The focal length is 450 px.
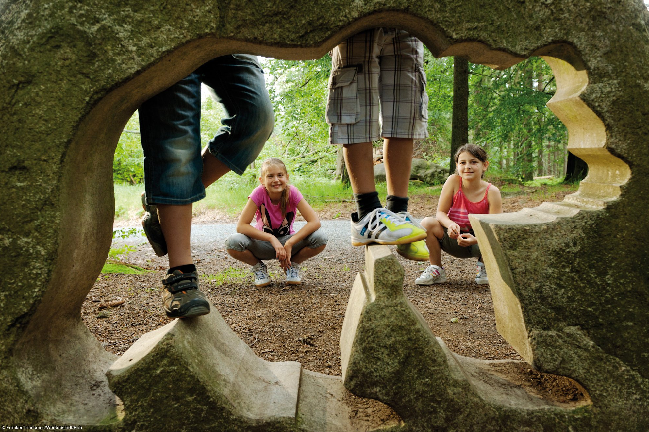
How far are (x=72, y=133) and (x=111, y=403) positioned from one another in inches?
38.9

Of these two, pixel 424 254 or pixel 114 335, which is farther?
pixel 114 335

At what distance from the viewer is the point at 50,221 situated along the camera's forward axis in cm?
151

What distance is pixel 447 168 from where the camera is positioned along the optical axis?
13.1 m

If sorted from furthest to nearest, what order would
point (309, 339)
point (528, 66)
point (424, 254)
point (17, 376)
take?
point (528, 66)
point (309, 339)
point (424, 254)
point (17, 376)

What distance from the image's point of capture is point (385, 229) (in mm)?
2189

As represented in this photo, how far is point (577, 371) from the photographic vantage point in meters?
1.67

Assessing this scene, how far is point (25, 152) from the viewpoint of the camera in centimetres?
148

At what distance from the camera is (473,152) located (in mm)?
4160

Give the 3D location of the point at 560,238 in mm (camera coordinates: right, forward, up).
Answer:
(873, 1682, -83)

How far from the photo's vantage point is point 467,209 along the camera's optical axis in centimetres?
425

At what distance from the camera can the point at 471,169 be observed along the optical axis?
414 cm

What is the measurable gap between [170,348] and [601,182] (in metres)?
1.73

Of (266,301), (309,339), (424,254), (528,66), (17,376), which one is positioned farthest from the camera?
(528,66)

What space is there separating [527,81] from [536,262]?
11.9 m

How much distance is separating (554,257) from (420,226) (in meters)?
0.67

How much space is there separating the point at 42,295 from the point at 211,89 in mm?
1250

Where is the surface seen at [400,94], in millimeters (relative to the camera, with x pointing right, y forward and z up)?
(419, 2498, 668)

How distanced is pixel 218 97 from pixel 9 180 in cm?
106

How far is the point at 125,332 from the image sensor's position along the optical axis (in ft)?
9.91

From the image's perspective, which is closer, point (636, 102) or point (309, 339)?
point (636, 102)

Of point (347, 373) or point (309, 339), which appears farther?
point (309, 339)

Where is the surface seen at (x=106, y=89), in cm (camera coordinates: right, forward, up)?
(-72, 149, 41)
